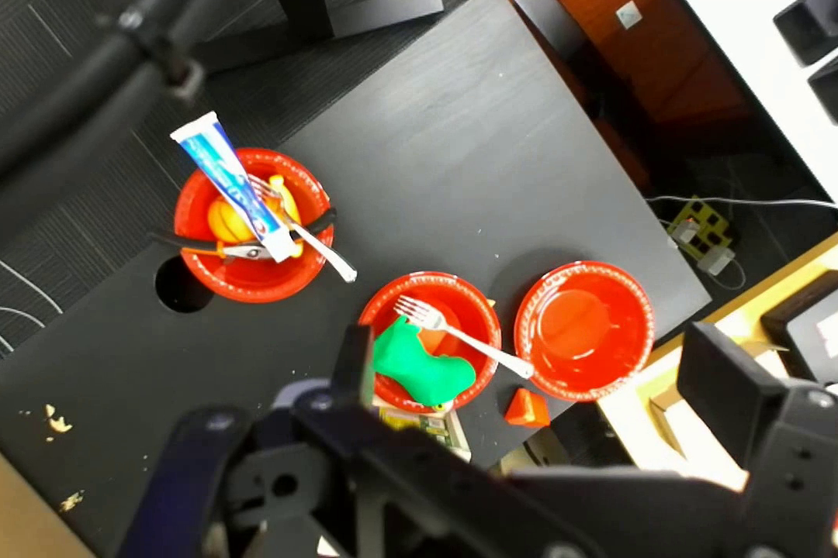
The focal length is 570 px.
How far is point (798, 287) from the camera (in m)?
0.720
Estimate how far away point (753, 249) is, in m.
1.541
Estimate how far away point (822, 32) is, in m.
0.767
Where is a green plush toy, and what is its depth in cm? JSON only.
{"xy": [434, 378], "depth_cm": 65.5}
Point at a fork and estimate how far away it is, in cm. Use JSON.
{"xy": [424, 316], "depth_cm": 67.4}
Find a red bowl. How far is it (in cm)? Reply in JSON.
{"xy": [255, 281], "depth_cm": 66.7}
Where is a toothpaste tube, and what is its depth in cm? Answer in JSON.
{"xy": [200, 136], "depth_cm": 59.5}
